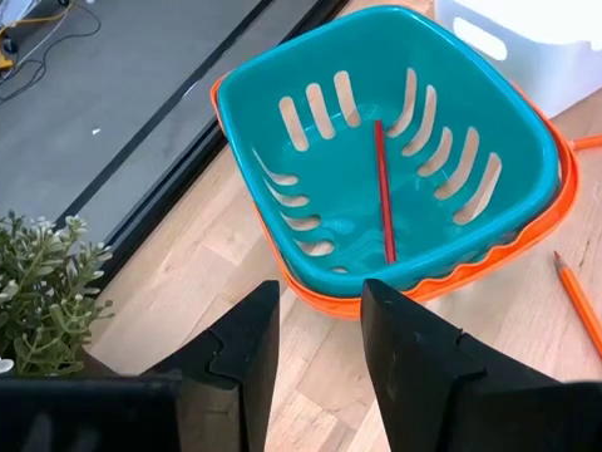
Question: How far does the camera sit from point column 39, row 318 in millimeters?
Answer: 178 millimetres

Question: How far does the camera sit from point column 514, row 176 in millimeters?
Answer: 243 millimetres

Question: How far does the camera sit from point column 284, row 364 in millimeters?
Answer: 279 millimetres

